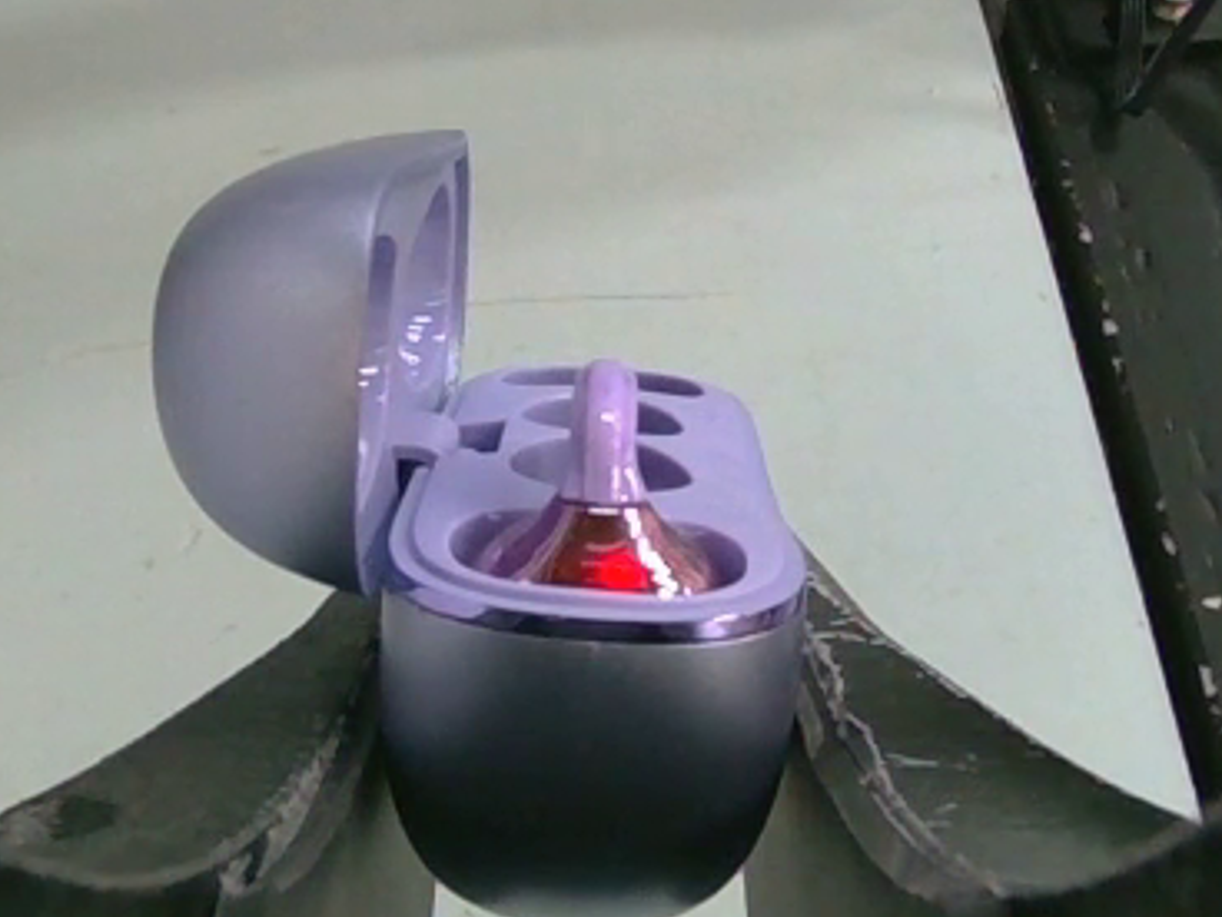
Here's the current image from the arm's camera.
The case lid has a width of 2 cm.
The purple charging case appears at a camera distance of 9 cm.
